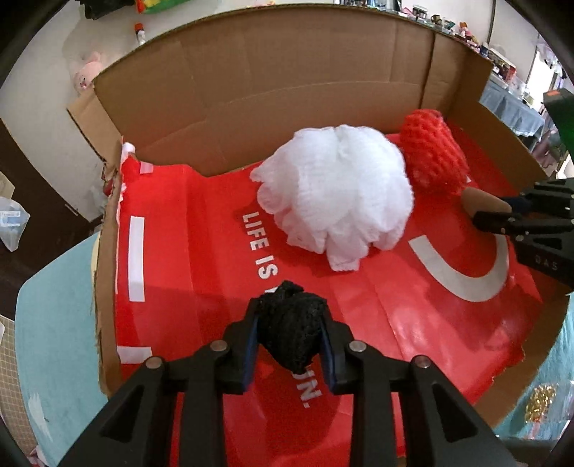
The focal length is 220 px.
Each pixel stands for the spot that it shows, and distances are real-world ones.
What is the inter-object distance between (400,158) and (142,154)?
0.627 ft

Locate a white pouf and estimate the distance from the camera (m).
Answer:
(337, 198), 0.099 m

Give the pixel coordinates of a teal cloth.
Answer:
(54, 341)

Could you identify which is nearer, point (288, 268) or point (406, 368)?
point (406, 368)

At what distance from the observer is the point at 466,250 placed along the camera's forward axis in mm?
141

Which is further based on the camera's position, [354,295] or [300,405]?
[354,295]

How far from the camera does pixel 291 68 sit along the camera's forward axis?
4.71 inches

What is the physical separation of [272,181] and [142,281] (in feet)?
0.317

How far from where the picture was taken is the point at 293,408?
0.106 m

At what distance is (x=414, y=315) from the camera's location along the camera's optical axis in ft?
0.405

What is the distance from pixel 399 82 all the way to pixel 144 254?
0.255 metres

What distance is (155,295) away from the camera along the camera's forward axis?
112 mm

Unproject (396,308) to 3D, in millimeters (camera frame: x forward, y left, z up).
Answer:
(127, -70, -38)

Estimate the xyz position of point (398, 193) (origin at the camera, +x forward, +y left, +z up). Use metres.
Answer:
(0.108, -0.061, 0.031)

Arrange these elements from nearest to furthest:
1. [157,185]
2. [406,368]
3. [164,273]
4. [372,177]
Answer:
[406,368] < [372,177] < [164,273] < [157,185]

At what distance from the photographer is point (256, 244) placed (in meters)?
0.156

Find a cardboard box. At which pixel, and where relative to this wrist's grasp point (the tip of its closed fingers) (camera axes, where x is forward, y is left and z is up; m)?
(287, 72), offset (-0.008, 0.000, 0.163)

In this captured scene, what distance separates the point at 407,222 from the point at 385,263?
4.3 cm

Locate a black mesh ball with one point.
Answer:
(291,331)

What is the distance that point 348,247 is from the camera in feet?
0.374

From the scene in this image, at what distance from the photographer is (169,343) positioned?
103 mm
